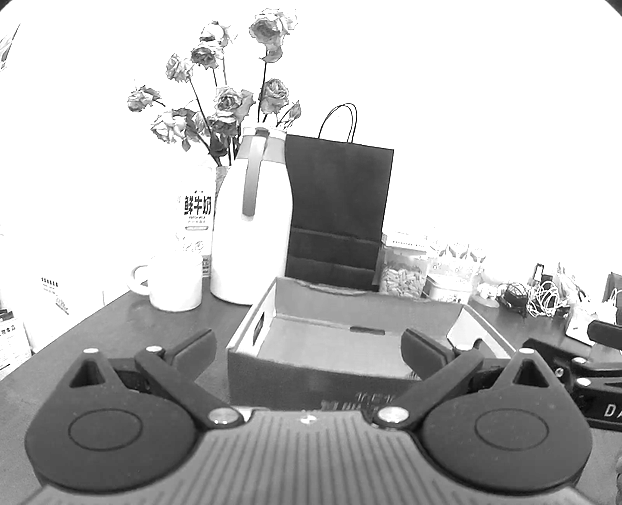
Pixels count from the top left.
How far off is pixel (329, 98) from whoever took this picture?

64.3cm

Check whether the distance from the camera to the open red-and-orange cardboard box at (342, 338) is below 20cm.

no

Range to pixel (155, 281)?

41.0cm

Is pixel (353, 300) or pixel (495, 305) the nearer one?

pixel (353, 300)

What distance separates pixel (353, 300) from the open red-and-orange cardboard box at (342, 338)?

6.2cm

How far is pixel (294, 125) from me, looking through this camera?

66.3cm

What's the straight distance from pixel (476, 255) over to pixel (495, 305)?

15.8cm

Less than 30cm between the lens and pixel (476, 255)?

no

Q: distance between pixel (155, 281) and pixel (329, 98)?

57.4cm

